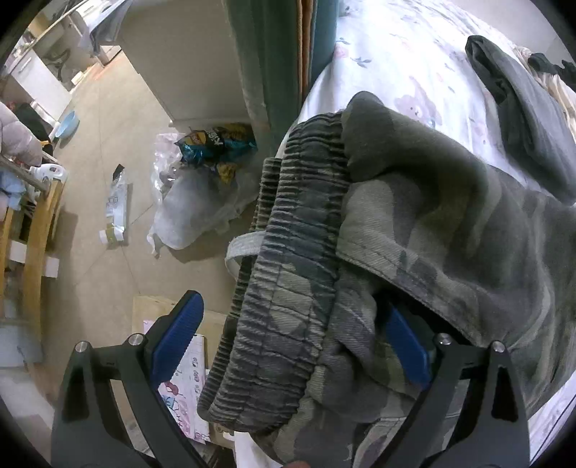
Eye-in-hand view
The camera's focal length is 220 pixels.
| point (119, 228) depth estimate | 59.3 cm. |
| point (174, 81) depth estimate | 37.9 cm. |
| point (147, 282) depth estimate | 57.2 cm. |
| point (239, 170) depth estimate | 54.6 cm. |
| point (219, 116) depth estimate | 51.3 cm. |
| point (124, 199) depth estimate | 63.4 cm. |
